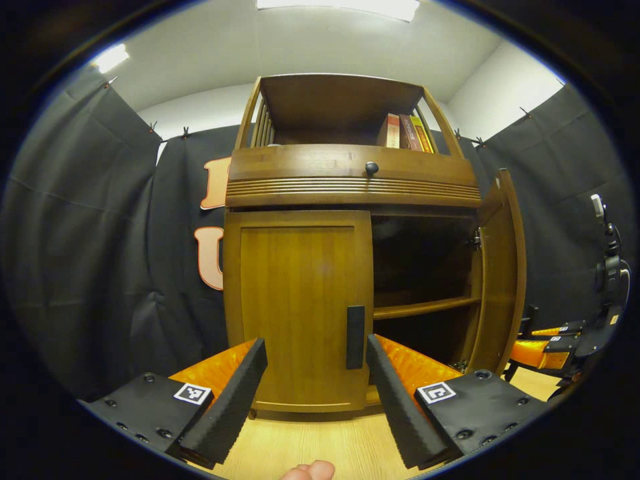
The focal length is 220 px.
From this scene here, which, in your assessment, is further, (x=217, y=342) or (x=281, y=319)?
(x=217, y=342)

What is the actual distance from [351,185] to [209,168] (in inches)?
35.74

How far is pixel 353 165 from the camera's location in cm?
39.4

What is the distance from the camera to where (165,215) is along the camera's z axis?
84.9 cm

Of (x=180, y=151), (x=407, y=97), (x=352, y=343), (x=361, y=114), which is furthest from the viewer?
(x=180, y=151)

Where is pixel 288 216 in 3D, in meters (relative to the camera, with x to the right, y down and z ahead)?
(-0.057, -0.049, 0.379)

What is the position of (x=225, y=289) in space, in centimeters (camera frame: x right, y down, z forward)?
(-17.2, 10.2, 35.4)

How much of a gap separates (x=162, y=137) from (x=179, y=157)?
1.493 ft

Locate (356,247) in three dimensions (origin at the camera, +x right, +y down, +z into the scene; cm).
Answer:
(6.6, 1.4, 38.1)

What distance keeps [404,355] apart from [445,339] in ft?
1.788

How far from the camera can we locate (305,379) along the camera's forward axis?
339mm

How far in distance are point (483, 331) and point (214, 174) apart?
124.6 cm

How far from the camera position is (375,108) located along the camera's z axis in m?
0.698

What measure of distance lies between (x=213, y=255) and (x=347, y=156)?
2.509ft

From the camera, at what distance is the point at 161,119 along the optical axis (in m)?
1.304

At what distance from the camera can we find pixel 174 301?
81.4cm

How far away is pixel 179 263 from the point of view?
2.893ft

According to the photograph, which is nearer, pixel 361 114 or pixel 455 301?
pixel 455 301

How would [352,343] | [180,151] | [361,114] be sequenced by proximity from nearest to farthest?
[352,343], [361,114], [180,151]

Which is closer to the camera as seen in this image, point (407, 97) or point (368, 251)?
point (368, 251)

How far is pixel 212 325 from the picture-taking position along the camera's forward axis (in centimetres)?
86.3

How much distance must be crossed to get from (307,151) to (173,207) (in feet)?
2.853

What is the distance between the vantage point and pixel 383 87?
566 millimetres
